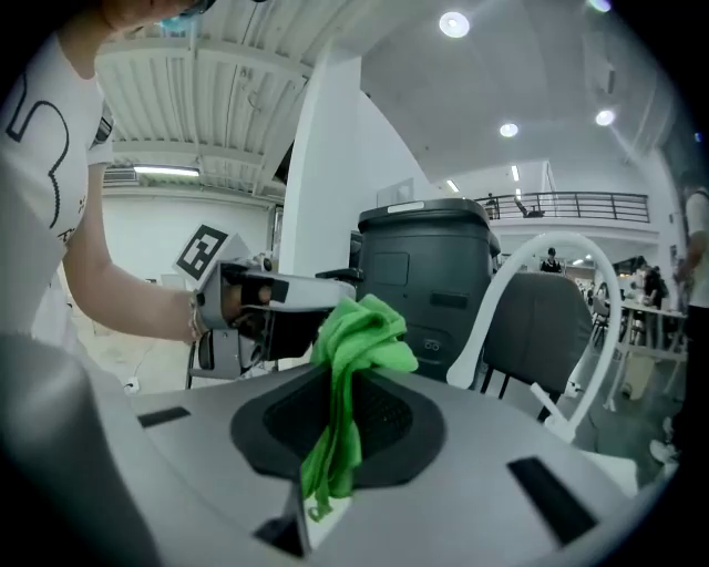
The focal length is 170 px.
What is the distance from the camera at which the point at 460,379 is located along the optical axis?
0.472ft

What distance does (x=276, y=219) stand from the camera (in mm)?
2193

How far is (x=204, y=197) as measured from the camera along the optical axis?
8.376 ft

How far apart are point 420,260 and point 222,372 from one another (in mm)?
573

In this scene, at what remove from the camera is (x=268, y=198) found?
3.14 metres

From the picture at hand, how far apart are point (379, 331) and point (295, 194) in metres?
0.63

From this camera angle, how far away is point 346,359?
93 millimetres

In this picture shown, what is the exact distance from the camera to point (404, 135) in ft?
11.62

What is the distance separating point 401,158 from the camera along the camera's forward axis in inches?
84.34

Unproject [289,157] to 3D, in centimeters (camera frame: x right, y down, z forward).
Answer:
(-80.9, -178.4, 199.6)

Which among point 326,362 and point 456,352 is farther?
point 456,352

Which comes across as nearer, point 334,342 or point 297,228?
point 334,342

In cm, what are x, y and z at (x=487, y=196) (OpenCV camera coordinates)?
(423.7, -257.8, 379.0)

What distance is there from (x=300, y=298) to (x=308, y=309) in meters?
0.01

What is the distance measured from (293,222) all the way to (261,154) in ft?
8.50

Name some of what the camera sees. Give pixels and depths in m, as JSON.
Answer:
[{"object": "cloth", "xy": [351, 354], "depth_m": 0.093}]

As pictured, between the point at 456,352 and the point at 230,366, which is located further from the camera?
the point at 456,352

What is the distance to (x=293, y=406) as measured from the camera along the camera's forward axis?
0.06 metres
